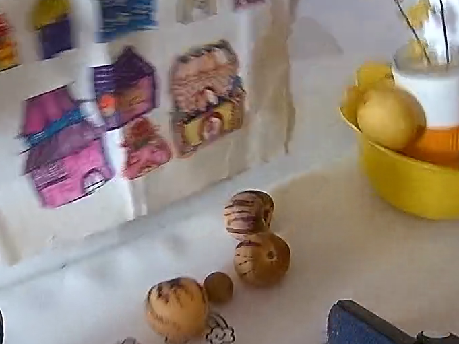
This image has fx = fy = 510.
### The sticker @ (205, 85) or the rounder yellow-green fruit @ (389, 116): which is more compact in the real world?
The rounder yellow-green fruit.

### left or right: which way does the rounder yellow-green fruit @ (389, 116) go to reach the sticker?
Left.

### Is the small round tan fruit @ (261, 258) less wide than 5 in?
Yes.

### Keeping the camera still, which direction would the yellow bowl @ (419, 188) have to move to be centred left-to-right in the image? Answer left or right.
Left.

